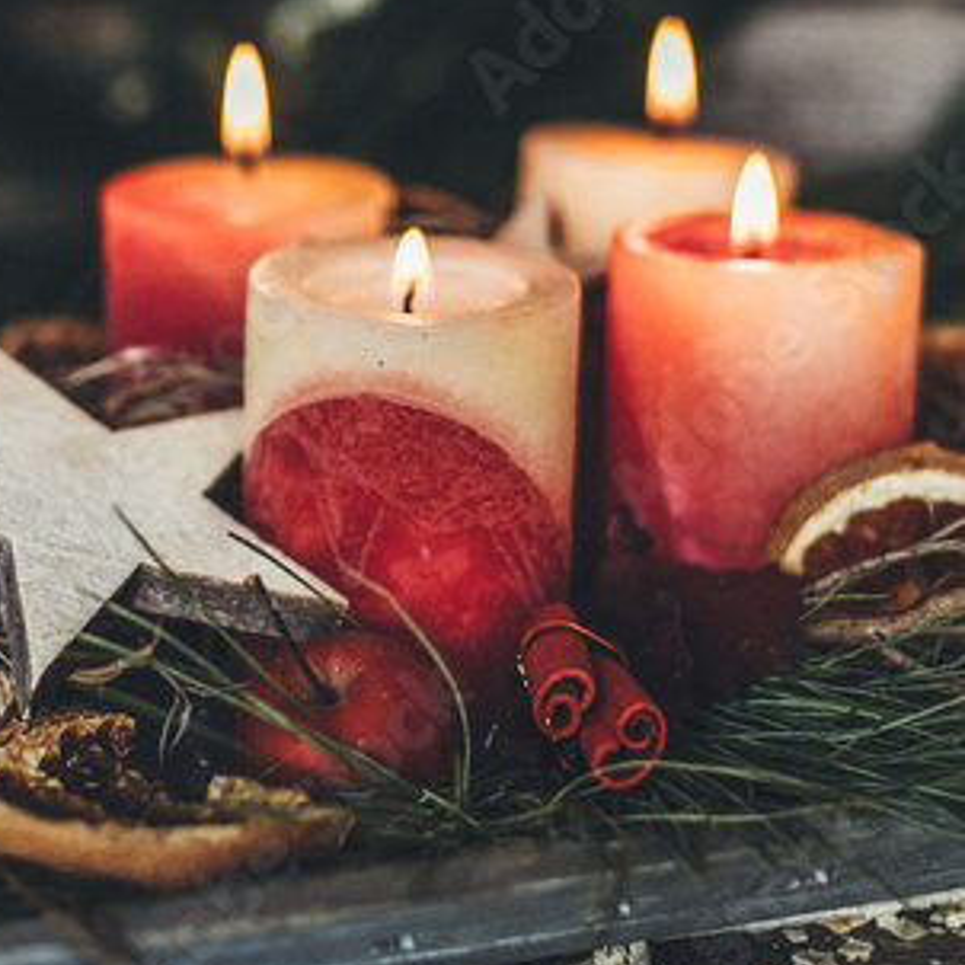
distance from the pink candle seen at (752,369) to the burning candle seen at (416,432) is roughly 8.4 cm
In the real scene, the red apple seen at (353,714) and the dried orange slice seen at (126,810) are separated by 4.7 cm, point to point.
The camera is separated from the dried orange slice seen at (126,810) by 44.2 cm.
